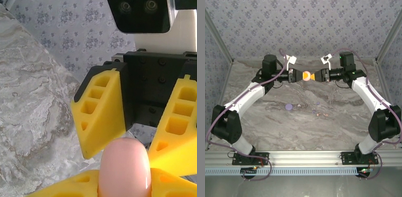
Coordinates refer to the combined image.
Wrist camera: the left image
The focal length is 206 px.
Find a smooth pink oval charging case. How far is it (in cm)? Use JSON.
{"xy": [125, 180], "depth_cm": 7.0}
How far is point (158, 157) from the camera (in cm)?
9.9
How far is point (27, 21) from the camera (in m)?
0.710
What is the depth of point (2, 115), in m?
0.411
